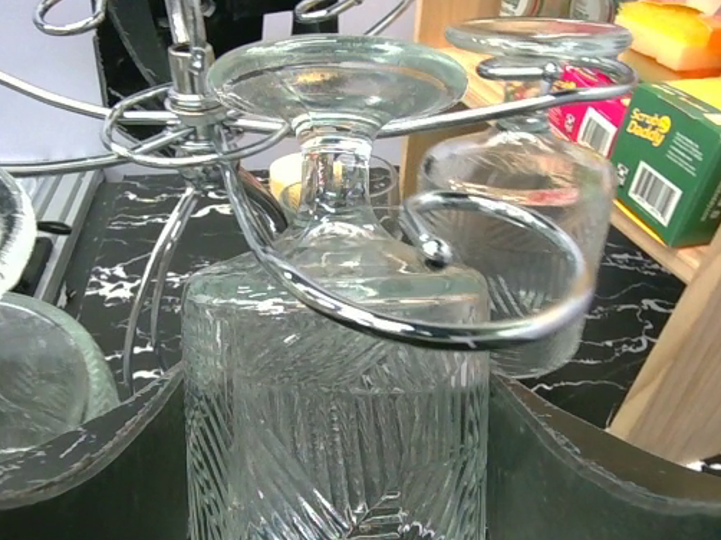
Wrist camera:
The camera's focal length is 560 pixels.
Which is nearer to us in this shot, pixel column 437, row 533 or pixel column 674, row 471?
A) pixel column 674, row 471
B) pixel column 437, row 533
A) pixel column 674, row 471
Which is at a greater distance from the camera, pixel column 76, row 249 or pixel column 460, row 296?
A) pixel column 460, row 296
B) pixel column 76, row 249
B) pixel column 76, row 249
What's the depth to pixel column 118, row 435?
A) 9.1 cm
B) 16.2 cm
C) 5.1 cm
A) 9.1 cm
